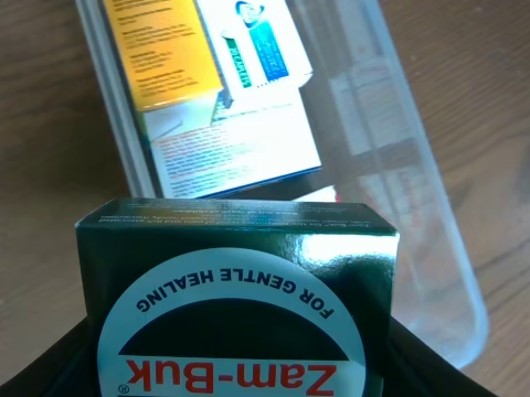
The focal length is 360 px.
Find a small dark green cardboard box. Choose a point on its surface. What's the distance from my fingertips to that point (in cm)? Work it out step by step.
Where the fingertips would meet: at (222, 326), depth ≈ 9.5 cm
Small dark green cardboard box: at (239, 287), depth ≈ 6.7 cm
Forward = object depth − fingertip depth = 6.7 − 9.5 = -2.8 cm
Right of the fingertips ≈ 0.3 cm
Down from the fingertips ≈ -1.7 cm
Total distance = √(forward² + right² + down²) = √((-2.8)² + 0.3² + (-1.7)²) = 3.3 cm
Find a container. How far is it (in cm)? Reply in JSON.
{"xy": [379, 171], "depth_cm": 26.7}
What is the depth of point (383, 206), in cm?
26.5
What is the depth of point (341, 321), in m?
0.068
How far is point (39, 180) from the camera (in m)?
0.227
